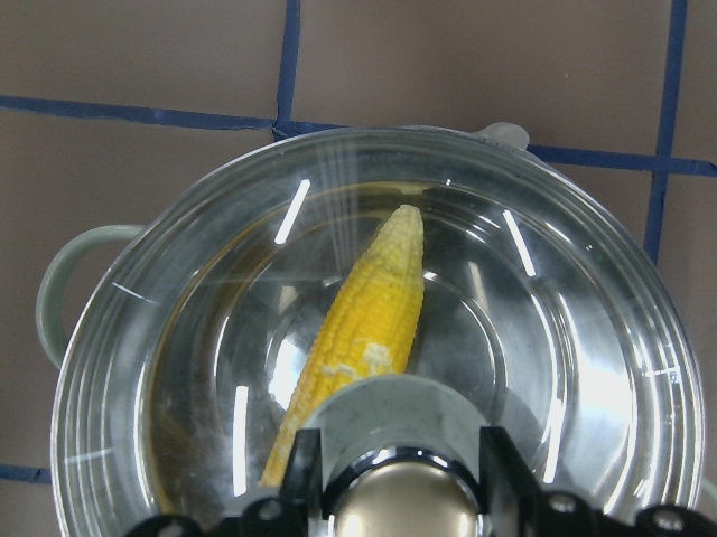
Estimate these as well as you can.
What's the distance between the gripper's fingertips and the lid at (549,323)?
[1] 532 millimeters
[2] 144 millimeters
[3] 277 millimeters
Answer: 2
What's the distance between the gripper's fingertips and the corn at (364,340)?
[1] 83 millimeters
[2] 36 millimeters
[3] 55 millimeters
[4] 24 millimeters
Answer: 1
